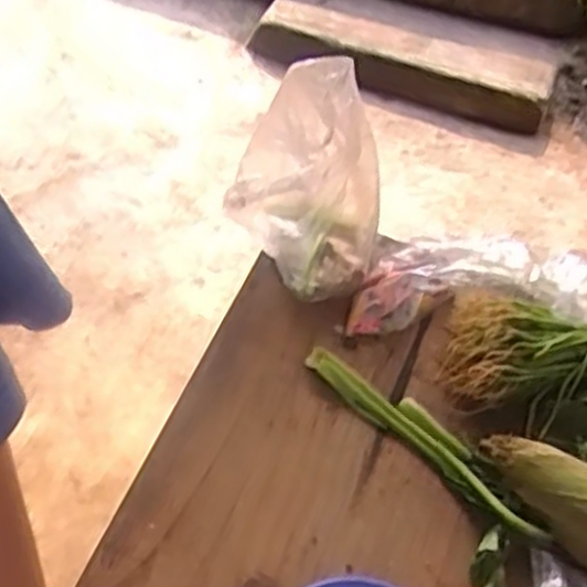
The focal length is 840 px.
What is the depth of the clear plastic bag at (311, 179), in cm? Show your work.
Endpoints: (314, 58), (312, 301)
Real size: about 22.5 cm
Size in pixels = sqrt((314 - 312)^2 + (301 - 58)^2) = 243 px
Depth = focal length * real size / size in pixels = 840 * 22.5 / 243 = 77.8 cm
